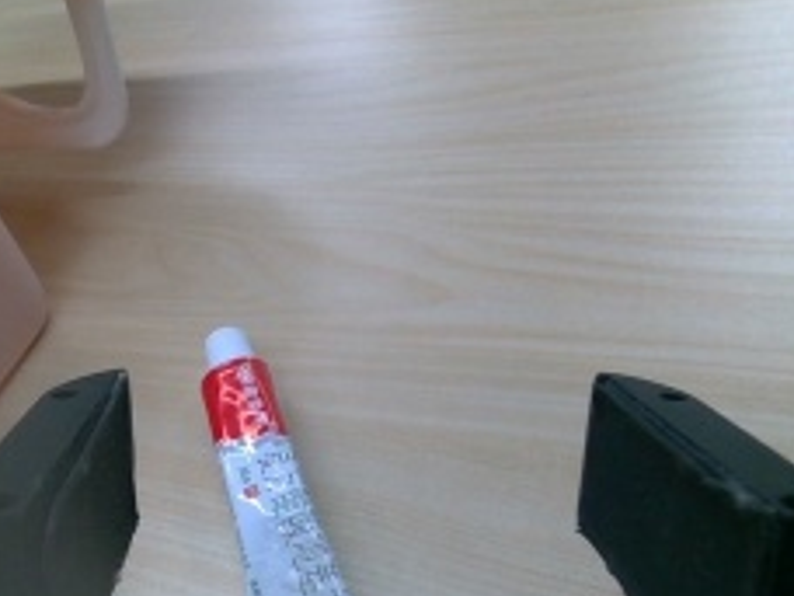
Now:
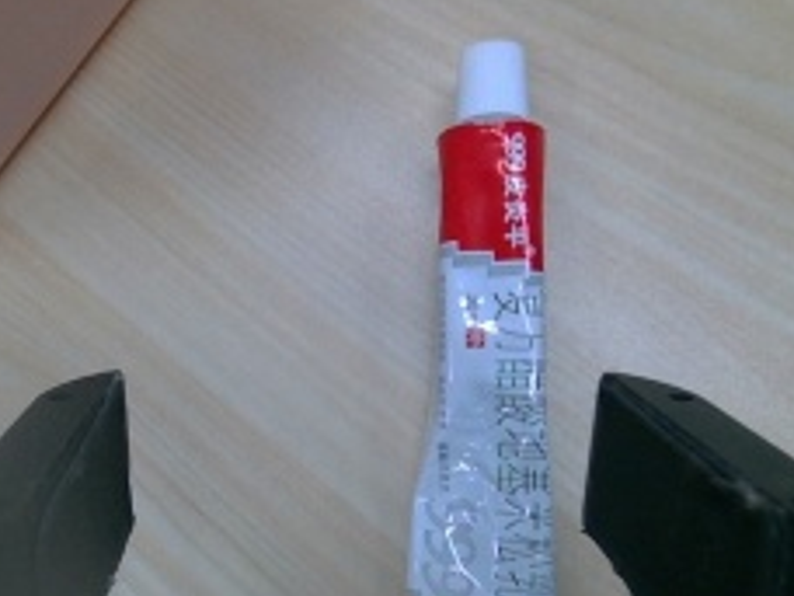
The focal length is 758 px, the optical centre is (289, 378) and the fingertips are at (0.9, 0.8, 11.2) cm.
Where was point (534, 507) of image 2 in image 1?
[333, 591]
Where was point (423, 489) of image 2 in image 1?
out of view
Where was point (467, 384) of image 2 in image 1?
[256, 526]
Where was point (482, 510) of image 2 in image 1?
out of view
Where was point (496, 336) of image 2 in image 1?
[265, 485]
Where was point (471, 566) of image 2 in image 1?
out of view
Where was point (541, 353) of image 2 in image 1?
[303, 487]
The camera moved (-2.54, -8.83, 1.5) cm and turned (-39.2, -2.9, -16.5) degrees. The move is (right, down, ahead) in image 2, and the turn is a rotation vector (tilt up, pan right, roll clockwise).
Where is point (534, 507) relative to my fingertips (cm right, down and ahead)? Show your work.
Same point in image 1: (333, 591)
Lens distortion: small
With the camera's turn undone = (333, 591) rotated by (39.2, 2.9, 16.5) degrees = (390, 66)
Disparity in y = 66 - 507 = -441 px
Pixels from centre = 66 - 378 = -312 px
Depth = (focal length * move down - pixels from centre * move ahead) / disparity = (758 * (-8.83) - (-312) * 1.5) / (-441) = (-6693.14 - (-468)) / (-441) = -6225.14 / (-441) = 14.1 cm
Right of the camera = (x - centre x) * depth / focal length = (534 - 289) * 14.1 / 758 = 4.6 cm
Down from the camera = (y - centre y) * depth / focal length = (507 - 378) * 14.1 / 758 = 2.4 cm
From the fingertips = (right, down, depth) - fingertips = (4.6, 2.4, 14.1) - (0.9, 0.8, 11.2) = (3.7, 1.6, 2.9) cm
Between the fingers? no
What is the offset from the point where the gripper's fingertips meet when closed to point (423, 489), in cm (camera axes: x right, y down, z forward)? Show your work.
Same point in image 1: out of view, so can't triangulate
Depth: about 15.4 cm
Right of the camera = (x - centre x) * depth / focal length = (423 - 289) * 15.4 / 758 = 2.7 cm
Down from the camera = (y - centre y) * depth / focal length = (489 - 378) * 15.4 / 758 = 2.3 cm
From the fingertips = (right, down, depth) - fingertips = (2.7, 2.3, 15.4) - (0.9, 0.8, 11.2) = (1.8, 1.5, 4.2) cm
Between the fingers? no
